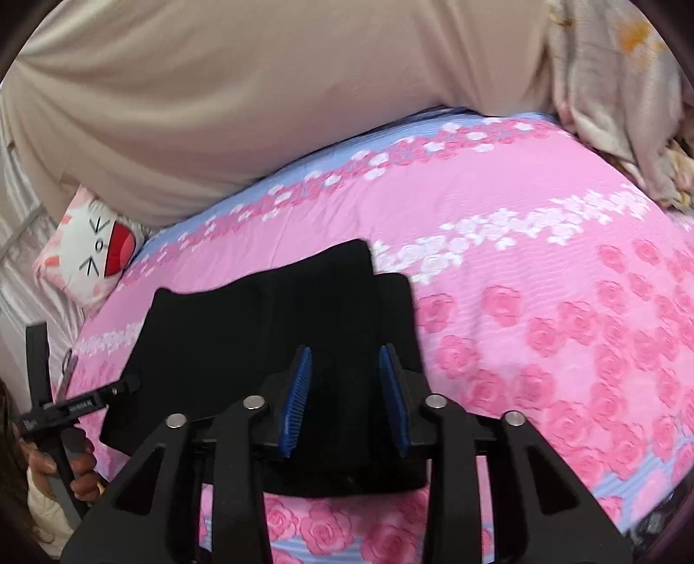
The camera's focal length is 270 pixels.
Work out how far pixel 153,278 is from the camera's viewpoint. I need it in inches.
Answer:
14.9in
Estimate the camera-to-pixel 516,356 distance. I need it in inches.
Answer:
4.7in
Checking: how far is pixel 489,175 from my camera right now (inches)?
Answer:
8.6in
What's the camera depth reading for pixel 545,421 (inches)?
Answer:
3.6in
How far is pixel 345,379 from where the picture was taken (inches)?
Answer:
5.6in
